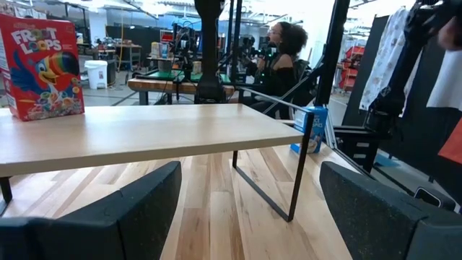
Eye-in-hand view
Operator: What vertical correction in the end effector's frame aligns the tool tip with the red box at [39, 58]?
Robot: up by 0.044m
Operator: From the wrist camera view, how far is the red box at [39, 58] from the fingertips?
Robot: 0.310m
